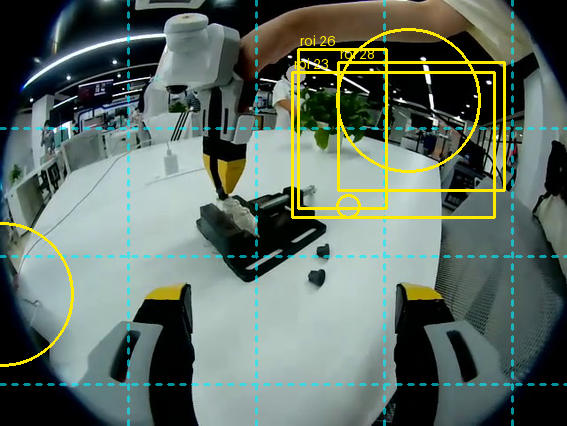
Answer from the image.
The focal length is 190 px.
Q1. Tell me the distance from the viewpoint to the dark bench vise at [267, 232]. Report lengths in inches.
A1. Depth: 8.8 inches.

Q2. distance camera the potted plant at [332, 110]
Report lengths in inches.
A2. About 26.2 inches.

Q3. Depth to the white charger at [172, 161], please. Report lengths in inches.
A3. Looks like 16.3 inches.

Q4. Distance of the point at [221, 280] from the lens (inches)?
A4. The camera is 7.1 inches from the point at [221, 280].

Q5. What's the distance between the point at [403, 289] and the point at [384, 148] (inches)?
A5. ~54.6 inches

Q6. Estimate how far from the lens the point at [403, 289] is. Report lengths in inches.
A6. That's 3.4 inches.

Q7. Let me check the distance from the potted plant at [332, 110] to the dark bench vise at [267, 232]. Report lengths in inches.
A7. 25.1 inches

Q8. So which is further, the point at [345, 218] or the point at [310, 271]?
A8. My answer is the point at [345, 218].

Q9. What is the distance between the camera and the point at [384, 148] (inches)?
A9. 48.1 inches.

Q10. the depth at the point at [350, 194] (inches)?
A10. Depth: 16.1 inches.

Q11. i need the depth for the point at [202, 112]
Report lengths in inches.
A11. Maybe 7.4 inches.

